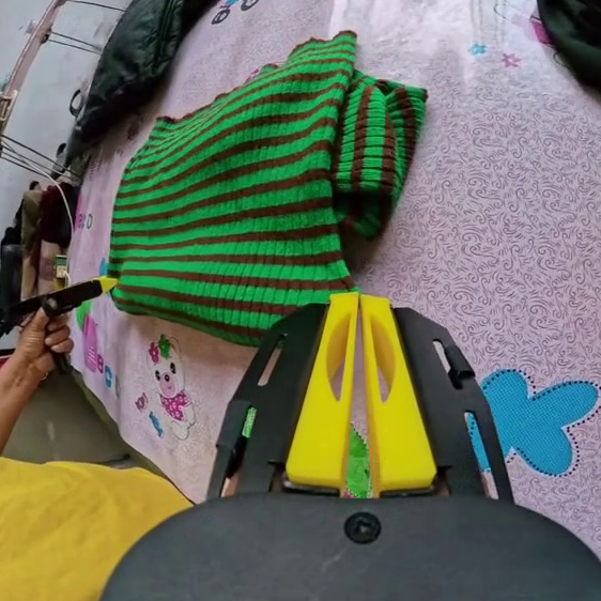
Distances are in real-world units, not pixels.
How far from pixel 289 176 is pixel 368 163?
0.056 meters

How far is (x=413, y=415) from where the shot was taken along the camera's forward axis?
68mm

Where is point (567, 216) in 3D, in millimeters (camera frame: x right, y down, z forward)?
(154, -50, 125)

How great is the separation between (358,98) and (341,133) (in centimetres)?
3.0

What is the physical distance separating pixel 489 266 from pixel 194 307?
0.757 ft

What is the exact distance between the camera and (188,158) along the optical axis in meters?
0.268

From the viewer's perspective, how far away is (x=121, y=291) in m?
0.362

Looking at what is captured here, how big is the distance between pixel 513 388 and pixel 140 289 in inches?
14.17

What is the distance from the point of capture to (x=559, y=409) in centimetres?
12.8

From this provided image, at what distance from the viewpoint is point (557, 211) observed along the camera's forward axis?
0.420ft

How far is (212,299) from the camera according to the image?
0.792 ft

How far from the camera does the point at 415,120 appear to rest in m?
0.166

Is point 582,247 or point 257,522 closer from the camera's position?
point 257,522

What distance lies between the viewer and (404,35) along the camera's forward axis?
182mm

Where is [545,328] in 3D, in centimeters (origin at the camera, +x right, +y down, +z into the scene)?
(14.0, 1.7, 13.4)

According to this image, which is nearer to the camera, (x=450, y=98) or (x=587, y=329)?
(x=587, y=329)

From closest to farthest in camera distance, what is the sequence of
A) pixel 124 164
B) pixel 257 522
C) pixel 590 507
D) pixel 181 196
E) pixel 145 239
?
pixel 257 522 < pixel 590 507 < pixel 181 196 < pixel 145 239 < pixel 124 164

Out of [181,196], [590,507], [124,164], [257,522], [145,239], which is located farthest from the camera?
[124,164]

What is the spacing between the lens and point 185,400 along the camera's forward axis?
1.136 feet

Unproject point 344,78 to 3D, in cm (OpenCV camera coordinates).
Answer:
(2.5, -15.9, 18.0)

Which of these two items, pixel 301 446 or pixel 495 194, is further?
pixel 495 194

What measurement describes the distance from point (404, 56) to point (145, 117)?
1.603 ft

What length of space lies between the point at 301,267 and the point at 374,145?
0.093 m
